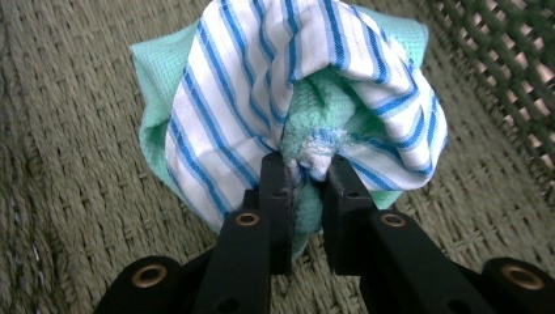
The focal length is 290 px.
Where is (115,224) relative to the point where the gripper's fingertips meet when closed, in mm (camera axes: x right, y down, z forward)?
(-95, 28, 36)

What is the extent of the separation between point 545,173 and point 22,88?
30.3cm

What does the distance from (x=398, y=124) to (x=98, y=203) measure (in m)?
0.153

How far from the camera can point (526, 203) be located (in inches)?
6.19

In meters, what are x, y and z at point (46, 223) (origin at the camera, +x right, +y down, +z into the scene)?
(-0.118, 0.034, 0.144)

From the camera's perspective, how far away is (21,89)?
166 millimetres

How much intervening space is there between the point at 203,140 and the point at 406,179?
70 mm

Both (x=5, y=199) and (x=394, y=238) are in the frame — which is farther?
(x=5, y=199)

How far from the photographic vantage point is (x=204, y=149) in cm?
9.7

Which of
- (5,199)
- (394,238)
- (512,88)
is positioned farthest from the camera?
(512,88)

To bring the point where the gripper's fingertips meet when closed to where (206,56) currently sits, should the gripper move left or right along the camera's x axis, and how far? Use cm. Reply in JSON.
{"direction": "left", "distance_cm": 3.3}

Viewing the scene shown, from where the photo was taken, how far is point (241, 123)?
0.099 meters

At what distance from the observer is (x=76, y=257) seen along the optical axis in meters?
0.145

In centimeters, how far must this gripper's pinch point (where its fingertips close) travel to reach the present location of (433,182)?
9.1

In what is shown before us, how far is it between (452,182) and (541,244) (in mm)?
55

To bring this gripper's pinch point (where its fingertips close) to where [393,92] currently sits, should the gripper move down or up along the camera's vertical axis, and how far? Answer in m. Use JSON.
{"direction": "up", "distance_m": 0.025}

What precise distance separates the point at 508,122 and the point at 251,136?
158 mm

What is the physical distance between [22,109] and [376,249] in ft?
0.661

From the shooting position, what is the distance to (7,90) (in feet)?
0.524

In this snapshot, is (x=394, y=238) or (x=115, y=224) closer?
(x=394, y=238)

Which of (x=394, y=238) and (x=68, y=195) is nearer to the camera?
(x=394, y=238)

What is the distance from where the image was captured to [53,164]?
156mm

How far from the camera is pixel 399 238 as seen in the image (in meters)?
0.063

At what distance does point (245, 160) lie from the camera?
0.098 m

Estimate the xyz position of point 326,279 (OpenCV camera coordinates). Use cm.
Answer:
(2.5, 6.3, 14.5)

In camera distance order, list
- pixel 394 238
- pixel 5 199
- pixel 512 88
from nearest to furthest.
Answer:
pixel 394 238 → pixel 5 199 → pixel 512 88

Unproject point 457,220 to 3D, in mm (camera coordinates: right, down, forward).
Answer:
(99, 35, 155)
